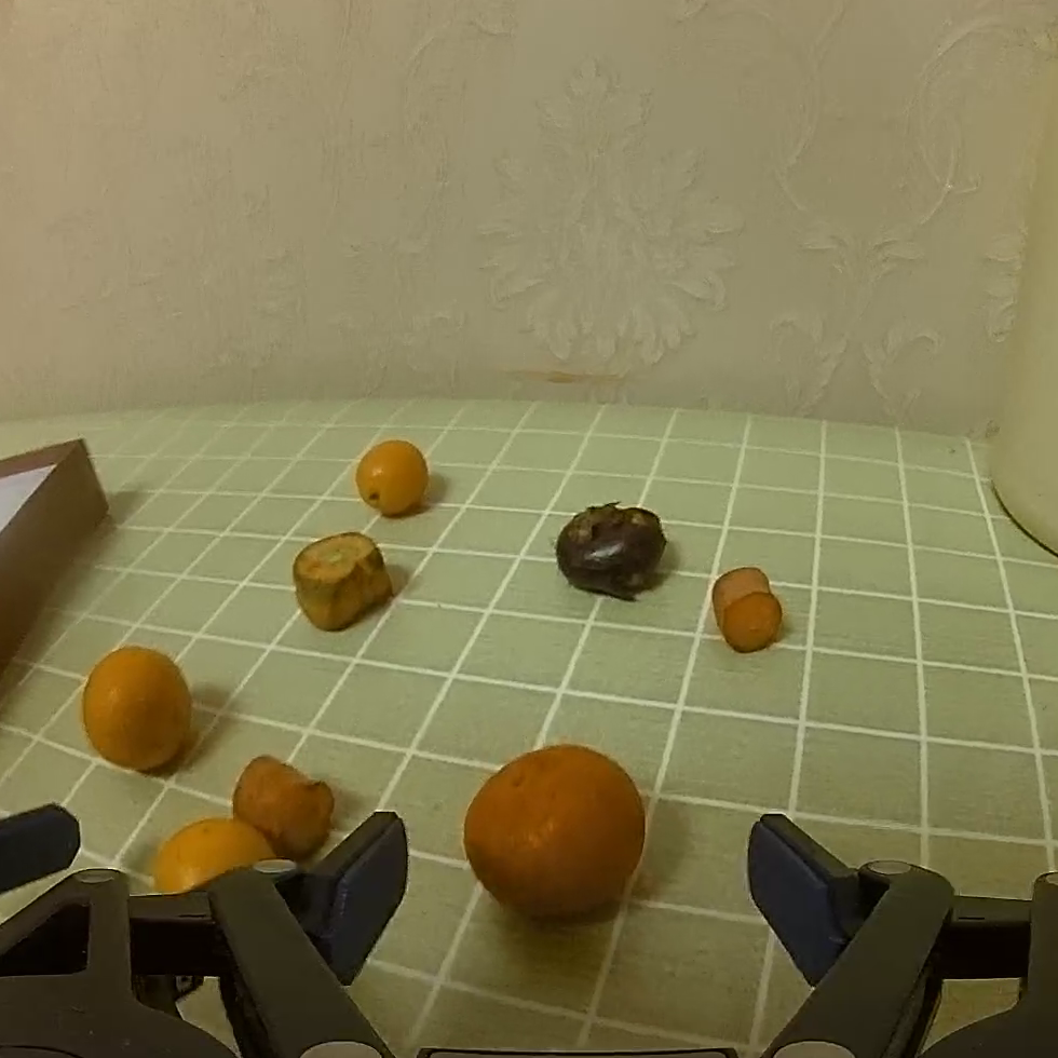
Considering only the image's vertical axis, the way the small orange fruit at column 137, row 709 lies from the dark fruit at column 611, row 548 is down.
The dark fruit at column 611, row 548 is placed, relative to the small orange fruit at column 137, row 709, to the right in this shot.
